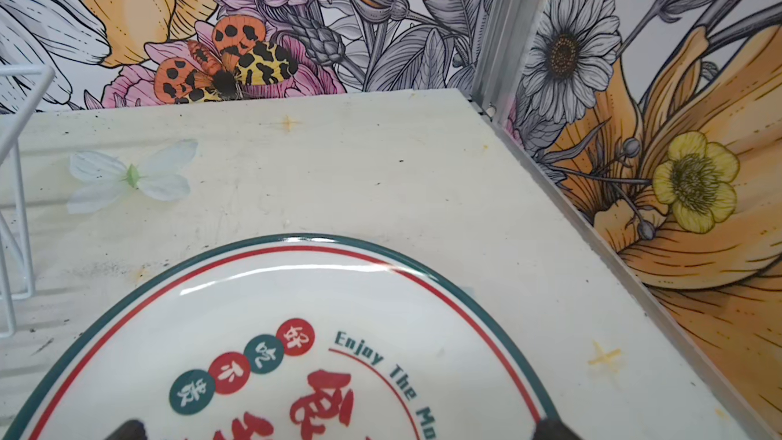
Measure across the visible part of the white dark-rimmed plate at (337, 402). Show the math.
Actual size: about 19.6 cm
Opposite edges: (35, 390), (543, 390)
Size in the image = 543 - 35 = 508 px
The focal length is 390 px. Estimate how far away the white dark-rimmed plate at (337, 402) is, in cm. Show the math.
Depth = focal length * actual size / size in the image = 390 * 19.6 / 508 = 15.0 cm
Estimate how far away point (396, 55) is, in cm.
44.6
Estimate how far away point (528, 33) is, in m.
0.42
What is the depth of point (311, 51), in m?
0.42
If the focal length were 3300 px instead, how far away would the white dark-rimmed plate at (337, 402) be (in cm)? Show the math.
Depth = focal length * actual size / size in the image = 3300 * 19.6 / 508 = 127.3 cm
